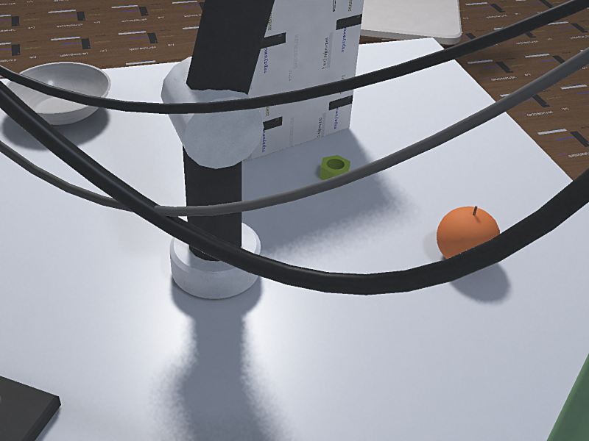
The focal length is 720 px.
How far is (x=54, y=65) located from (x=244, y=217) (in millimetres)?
362

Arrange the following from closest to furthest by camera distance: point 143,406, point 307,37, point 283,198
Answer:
point 283,198
point 143,406
point 307,37

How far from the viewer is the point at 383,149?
87.3cm

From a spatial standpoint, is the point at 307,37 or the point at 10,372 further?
the point at 307,37

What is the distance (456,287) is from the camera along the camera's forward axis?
695mm

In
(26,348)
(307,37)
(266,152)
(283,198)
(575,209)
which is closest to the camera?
(575,209)

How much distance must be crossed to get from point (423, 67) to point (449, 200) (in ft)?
1.826

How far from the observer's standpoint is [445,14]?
2.071 metres

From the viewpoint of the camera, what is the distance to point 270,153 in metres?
0.854

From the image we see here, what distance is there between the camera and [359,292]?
1.102ft

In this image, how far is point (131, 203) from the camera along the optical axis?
0.353m

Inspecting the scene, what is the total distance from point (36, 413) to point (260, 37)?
1.092 ft

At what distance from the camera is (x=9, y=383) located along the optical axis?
1.861ft

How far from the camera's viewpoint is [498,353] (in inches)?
24.97

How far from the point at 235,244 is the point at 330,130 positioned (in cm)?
28.5

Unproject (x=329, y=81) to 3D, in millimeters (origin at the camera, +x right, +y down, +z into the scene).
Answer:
(41, -163, 841)

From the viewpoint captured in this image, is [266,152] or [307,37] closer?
[307,37]

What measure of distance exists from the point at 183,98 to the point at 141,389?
238 mm

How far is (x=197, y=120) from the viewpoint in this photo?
54.1 cm

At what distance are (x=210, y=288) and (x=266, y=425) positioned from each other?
0.474 ft

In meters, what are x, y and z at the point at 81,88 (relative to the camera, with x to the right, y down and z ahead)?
(-0.276, -0.171, 0.927)

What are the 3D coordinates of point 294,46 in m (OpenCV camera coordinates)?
(0.000, -0.190, 0.781)

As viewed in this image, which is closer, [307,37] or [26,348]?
[26,348]
